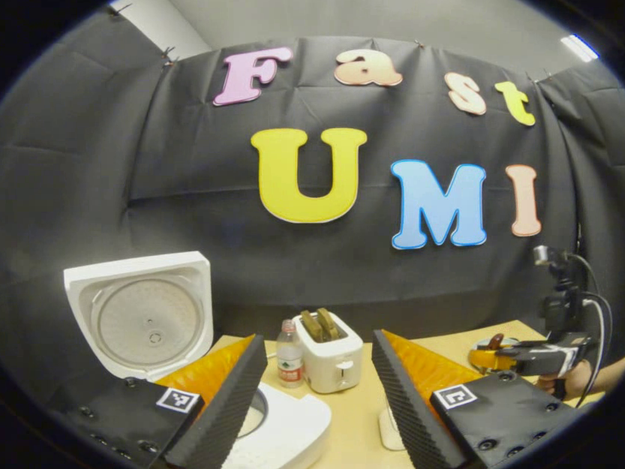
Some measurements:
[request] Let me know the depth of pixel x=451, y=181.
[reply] 70.4 centimetres
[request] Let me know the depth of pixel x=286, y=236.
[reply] 75.7 centimetres
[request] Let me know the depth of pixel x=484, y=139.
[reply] 66.7 centimetres
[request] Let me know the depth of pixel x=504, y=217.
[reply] 68.5 centimetres
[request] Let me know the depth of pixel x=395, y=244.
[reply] 74.6 centimetres
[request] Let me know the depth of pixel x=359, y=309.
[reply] 77.6 centimetres
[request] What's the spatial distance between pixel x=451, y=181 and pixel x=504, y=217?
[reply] 28.1 centimetres
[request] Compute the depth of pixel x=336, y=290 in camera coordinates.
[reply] 77.2 centimetres
